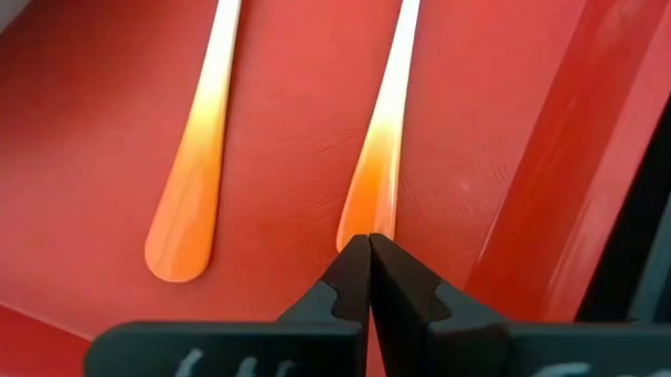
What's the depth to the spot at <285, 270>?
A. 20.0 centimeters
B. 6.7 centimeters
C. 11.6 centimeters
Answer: C
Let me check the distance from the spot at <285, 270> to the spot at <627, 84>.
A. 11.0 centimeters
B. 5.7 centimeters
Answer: A
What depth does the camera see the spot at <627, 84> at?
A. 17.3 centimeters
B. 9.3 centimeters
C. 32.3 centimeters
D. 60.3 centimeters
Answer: B
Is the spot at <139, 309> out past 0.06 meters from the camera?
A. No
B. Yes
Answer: B
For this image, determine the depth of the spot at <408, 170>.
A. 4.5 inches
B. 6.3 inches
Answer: A
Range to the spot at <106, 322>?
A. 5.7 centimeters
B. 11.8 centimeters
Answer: B
